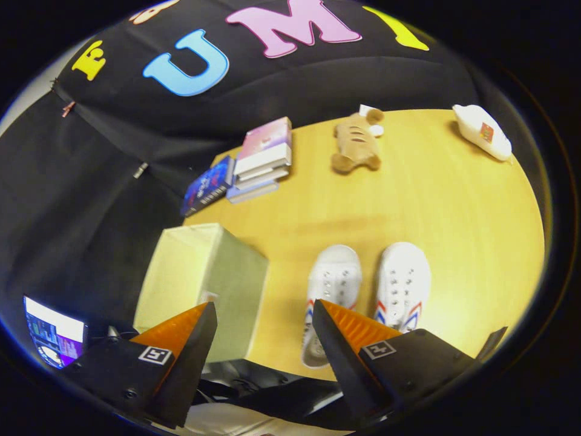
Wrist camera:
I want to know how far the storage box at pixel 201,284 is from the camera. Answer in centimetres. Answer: 25.0
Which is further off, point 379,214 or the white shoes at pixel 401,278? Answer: point 379,214
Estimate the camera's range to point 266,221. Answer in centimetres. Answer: 50.7
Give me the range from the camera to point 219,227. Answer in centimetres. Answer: 30.5
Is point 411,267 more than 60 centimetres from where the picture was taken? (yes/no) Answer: No
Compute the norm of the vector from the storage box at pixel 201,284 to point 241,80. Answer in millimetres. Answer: 751
